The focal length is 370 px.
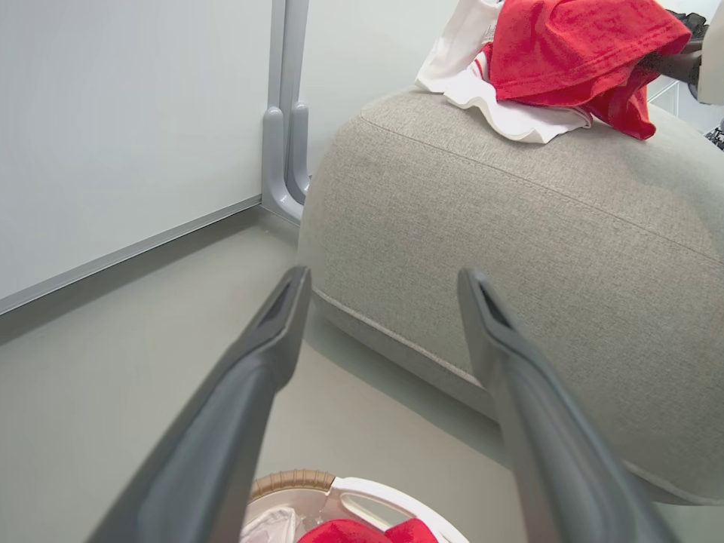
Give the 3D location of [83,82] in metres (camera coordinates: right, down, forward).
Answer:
(-0.290, -0.197, 0.374)

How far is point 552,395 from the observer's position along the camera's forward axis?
68mm

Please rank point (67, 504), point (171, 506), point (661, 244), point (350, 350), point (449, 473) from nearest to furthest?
point (171, 506) < point (661, 244) < point (67, 504) < point (449, 473) < point (350, 350)

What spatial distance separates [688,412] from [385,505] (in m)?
0.271

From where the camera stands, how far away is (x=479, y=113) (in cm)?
37.1

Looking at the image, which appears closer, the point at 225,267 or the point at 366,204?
the point at 366,204

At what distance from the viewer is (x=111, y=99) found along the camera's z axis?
1.331 feet

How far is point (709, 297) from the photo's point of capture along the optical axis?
273 millimetres

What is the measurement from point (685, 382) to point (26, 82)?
0.647 metres

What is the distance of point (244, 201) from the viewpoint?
674 millimetres

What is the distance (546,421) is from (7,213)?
514 millimetres

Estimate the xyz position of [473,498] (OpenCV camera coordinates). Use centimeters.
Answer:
(12.9, 26.0, 42.1)

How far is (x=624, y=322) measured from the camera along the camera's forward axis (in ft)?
0.976

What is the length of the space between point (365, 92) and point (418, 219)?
599 mm

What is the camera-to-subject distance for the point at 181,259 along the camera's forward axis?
0.626 meters

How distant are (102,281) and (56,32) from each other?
0.342 meters

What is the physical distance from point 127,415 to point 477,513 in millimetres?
405

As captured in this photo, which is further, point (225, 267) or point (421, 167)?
point (225, 267)

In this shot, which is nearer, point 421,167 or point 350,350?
point 421,167

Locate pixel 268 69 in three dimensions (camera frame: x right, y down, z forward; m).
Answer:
(-0.146, -0.319, 0.569)

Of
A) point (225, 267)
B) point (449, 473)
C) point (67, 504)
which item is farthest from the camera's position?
point (225, 267)

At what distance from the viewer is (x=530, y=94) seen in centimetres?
34.0

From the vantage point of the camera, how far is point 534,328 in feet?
1.100
